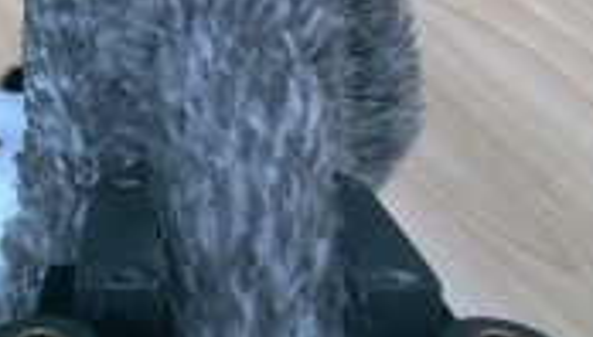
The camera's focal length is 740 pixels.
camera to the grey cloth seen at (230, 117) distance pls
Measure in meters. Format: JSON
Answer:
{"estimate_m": 0.090}
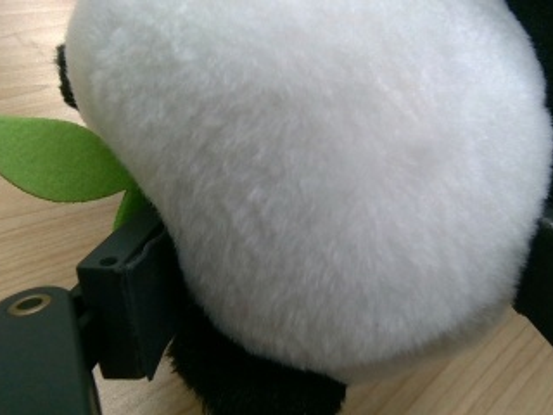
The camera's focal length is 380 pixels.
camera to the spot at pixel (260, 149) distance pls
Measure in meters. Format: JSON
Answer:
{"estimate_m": 0.068}
